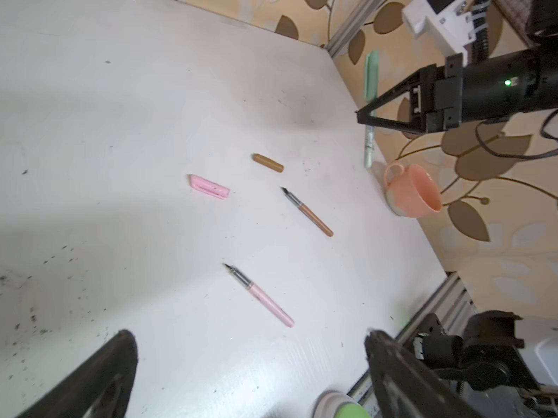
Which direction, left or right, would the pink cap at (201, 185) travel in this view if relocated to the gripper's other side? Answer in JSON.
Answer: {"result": "right"}
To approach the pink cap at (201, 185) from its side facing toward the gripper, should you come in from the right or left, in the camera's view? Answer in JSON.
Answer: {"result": "right"}
